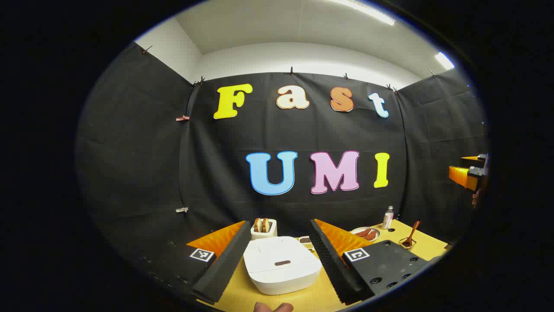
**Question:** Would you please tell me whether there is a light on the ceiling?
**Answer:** Yes, there is a light on the ceiling.

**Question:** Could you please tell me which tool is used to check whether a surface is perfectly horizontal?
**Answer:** A spirit level.

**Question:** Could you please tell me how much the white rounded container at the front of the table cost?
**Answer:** I'm sorry, but the photo doesn't show what the container cost, so I can't tell.

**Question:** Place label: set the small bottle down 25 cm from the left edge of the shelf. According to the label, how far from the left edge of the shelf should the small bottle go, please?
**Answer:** 25 cm.

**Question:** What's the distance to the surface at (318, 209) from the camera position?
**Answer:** 83.0 cm.

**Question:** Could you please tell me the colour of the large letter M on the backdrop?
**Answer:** The letter M is a light purple or pinkish colour.

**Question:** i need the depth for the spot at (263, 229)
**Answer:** 62.3 cm.

